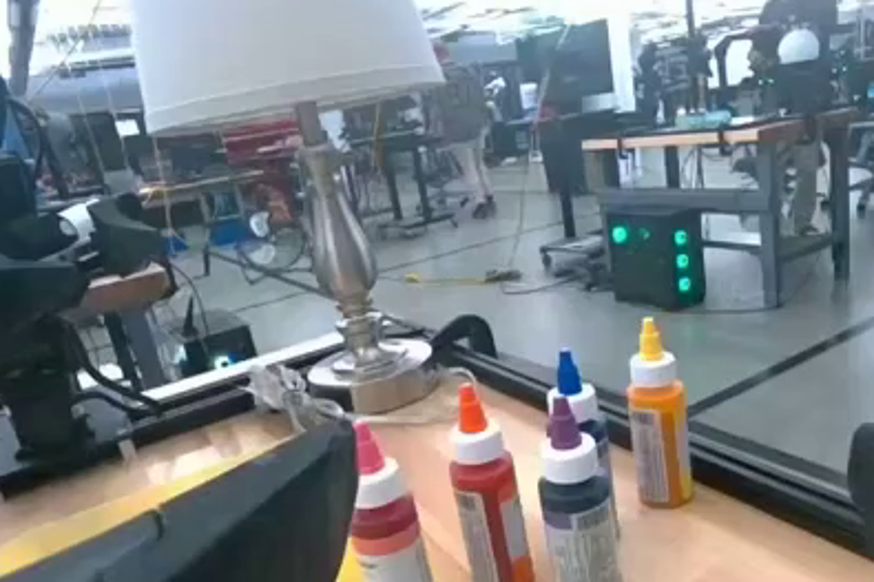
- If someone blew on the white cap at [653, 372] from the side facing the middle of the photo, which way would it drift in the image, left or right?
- right
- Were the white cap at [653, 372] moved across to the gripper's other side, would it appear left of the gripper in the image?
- yes
